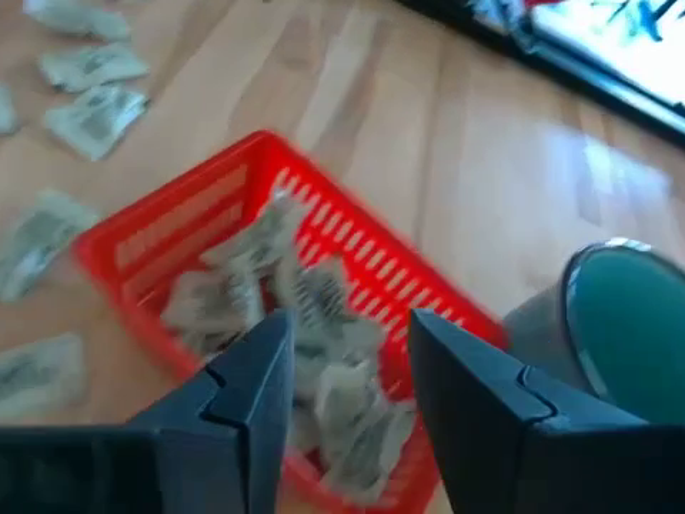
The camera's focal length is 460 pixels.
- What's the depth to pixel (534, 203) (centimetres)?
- 37.5 centimetres
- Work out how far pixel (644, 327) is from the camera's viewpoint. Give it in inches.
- 9.1 inches
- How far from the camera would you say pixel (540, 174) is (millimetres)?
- 399 millimetres
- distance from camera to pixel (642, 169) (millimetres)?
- 477 millimetres
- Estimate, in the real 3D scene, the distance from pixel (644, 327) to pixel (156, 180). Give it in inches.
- 10.2 inches
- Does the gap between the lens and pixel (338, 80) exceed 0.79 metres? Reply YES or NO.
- NO
